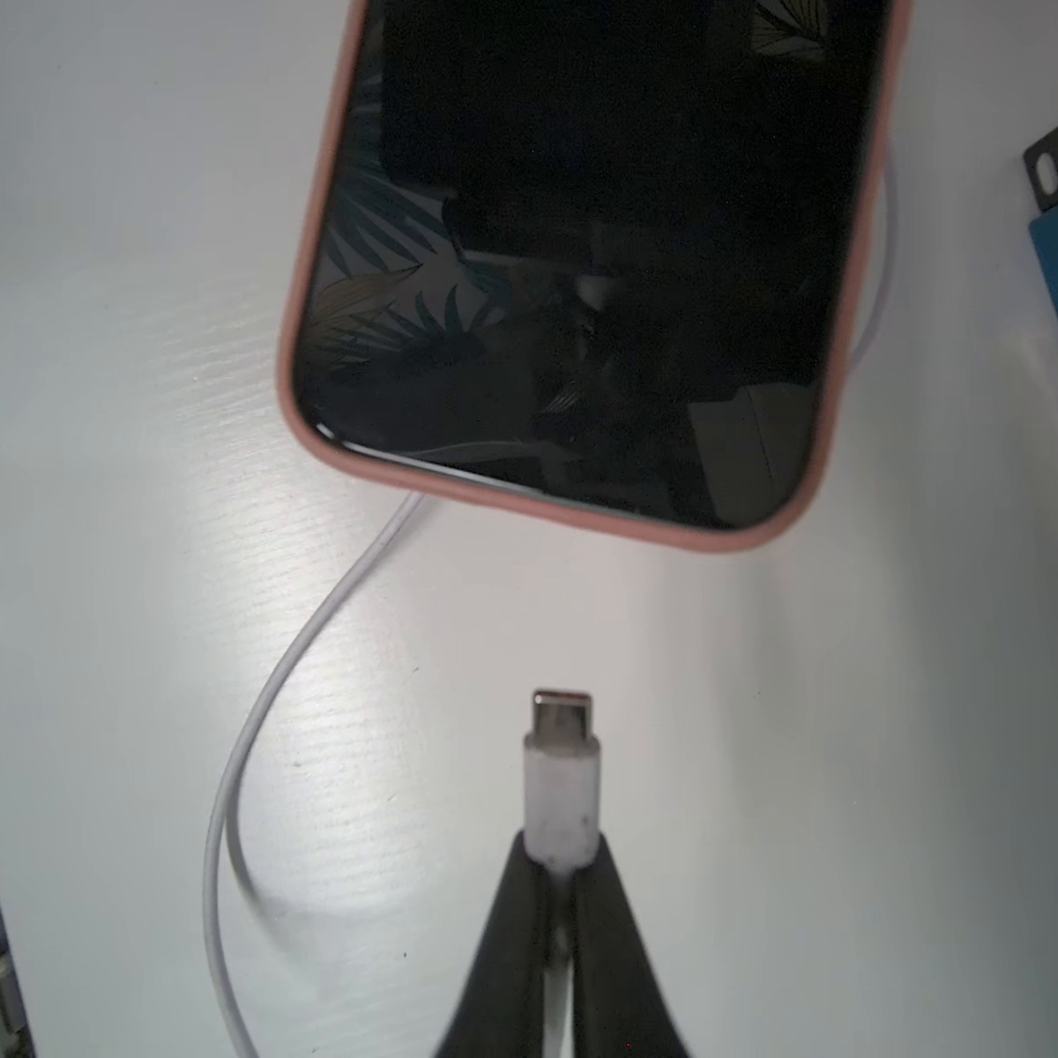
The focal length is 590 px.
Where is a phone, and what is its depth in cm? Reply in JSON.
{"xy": [637, 126], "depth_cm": 7.9}
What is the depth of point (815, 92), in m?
0.08
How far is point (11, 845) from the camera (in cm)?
19.3
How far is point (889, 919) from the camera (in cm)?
19.7
